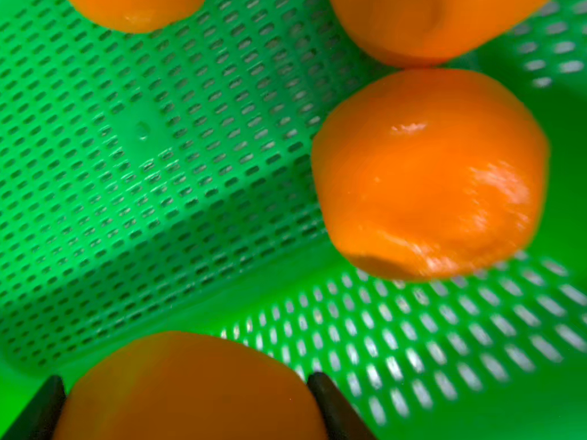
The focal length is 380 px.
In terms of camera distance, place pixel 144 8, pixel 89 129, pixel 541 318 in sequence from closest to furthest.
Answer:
1. pixel 144 8
2. pixel 541 318
3. pixel 89 129

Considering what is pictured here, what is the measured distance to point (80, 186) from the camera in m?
0.19

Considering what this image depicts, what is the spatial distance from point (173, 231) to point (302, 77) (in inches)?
4.01

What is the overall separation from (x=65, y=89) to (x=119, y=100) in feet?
0.10

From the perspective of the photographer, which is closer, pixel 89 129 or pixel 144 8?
pixel 144 8

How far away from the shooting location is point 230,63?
0.620ft

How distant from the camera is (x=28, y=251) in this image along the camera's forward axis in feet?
0.64

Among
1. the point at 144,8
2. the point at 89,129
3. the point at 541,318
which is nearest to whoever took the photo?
the point at 144,8

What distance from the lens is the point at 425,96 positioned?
0.15m

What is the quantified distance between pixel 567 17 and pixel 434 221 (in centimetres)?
8.5

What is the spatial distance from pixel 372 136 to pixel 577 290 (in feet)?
0.28

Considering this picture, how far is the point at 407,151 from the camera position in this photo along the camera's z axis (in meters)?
0.14

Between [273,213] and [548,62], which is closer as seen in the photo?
[548,62]

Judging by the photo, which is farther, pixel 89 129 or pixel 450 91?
pixel 89 129

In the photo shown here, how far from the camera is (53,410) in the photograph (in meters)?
0.07

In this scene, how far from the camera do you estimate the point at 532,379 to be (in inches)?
6.18

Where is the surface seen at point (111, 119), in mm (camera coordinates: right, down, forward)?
(-98, -51, 188)

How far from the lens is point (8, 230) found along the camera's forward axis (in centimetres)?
19.2

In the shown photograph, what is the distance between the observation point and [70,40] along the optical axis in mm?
176

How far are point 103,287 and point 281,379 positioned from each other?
162 mm

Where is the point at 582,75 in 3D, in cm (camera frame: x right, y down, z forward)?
(10.0, -5.0, 16.9)

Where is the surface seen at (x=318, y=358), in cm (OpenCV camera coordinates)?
(0.8, 5.8, 18.9)

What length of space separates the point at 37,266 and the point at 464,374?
0.21 m
